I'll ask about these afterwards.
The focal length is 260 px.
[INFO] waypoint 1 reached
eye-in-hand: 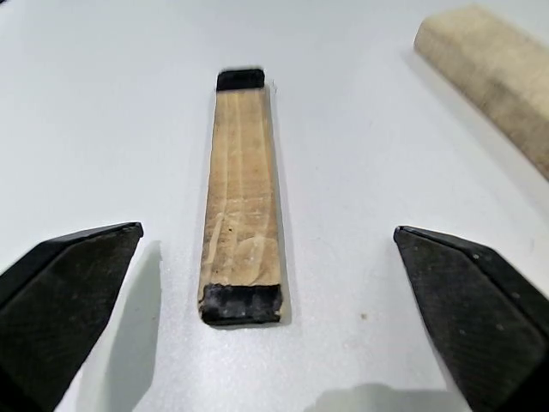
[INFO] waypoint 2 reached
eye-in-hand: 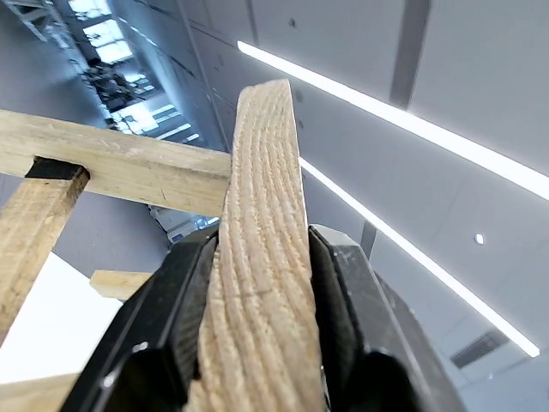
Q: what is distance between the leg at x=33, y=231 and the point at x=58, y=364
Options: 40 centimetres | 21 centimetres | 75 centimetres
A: 40 centimetres
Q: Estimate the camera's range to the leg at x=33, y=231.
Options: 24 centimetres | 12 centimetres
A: 12 centimetres
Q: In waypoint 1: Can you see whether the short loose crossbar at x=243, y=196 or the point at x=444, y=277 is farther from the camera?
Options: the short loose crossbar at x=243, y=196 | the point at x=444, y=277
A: the short loose crossbar at x=243, y=196
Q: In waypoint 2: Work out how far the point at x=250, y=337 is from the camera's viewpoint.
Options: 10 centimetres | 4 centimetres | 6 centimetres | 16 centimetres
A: 6 centimetres
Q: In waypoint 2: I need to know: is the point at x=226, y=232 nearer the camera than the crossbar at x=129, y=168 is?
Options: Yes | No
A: Yes
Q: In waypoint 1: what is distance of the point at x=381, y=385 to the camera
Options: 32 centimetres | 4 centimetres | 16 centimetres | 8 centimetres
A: 8 centimetres
